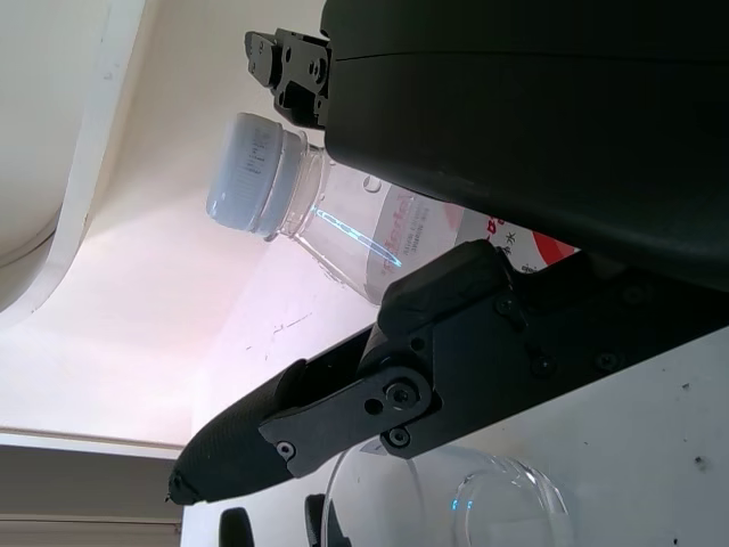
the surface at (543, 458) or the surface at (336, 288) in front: The surface at (543, 458).
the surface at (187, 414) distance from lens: 67.7 centimeters.
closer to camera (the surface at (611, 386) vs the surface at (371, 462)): The surface at (611, 386).
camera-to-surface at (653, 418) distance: 17.7 centimeters.
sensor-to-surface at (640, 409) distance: 18.1 centimeters.
